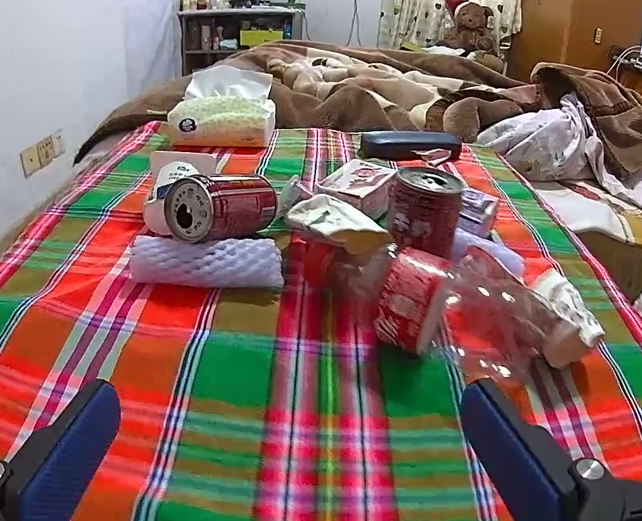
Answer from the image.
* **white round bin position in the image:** Not in this picture.
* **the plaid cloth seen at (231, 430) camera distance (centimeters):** 19
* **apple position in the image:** Not in view.
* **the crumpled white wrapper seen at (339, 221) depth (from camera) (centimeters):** 28
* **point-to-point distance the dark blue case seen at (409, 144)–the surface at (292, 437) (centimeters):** 43
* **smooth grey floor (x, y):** Not visible.
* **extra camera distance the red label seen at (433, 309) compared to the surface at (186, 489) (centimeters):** 6
